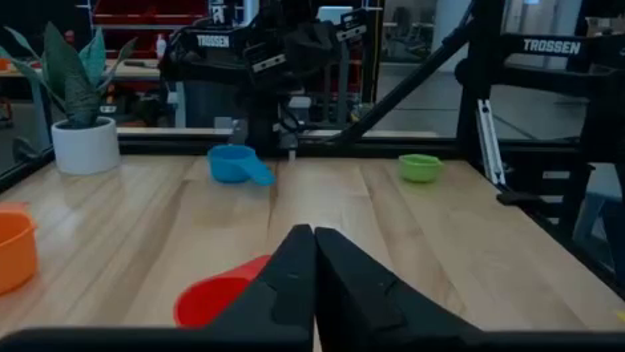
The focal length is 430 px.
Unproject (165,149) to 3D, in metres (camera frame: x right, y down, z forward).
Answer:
(-0.268, -0.048, 0.764)

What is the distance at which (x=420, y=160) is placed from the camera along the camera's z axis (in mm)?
706

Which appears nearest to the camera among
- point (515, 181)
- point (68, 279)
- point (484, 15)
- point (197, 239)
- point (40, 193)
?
point (68, 279)

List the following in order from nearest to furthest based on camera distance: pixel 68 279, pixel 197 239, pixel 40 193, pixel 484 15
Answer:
1. pixel 68 279
2. pixel 197 239
3. pixel 40 193
4. pixel 484 15

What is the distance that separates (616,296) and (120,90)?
277.8 cm

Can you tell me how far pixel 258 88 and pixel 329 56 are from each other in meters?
0.114

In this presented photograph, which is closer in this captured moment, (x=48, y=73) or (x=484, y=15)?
(x=48, y=73)

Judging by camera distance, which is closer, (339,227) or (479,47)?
(339,227)

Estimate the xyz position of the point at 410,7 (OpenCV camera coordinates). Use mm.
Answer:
(939, -1641, 4245)

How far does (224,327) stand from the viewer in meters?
0.056

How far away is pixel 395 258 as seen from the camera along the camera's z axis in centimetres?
46.8

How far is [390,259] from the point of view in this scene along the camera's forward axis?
1.524 feet

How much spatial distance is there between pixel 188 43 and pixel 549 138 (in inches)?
27.87

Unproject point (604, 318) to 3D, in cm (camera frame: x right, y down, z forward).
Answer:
(25.4, 12.4, 39.3)

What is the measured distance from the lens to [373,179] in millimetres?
684

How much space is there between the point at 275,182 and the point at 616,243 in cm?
98.9

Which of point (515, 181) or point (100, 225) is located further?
point (515, 181)

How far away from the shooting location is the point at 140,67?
2685 mm

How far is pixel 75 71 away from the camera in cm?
59.2

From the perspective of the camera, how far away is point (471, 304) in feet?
1.309

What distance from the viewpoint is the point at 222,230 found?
1.661 feet

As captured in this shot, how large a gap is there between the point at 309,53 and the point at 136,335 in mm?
564

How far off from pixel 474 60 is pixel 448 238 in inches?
14.60
